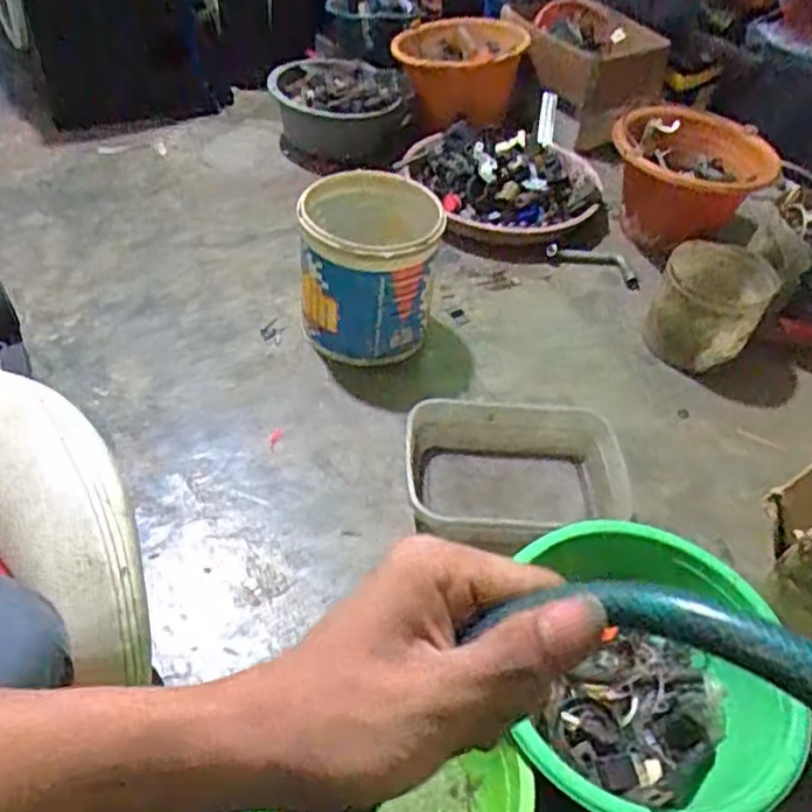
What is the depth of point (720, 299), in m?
0.990
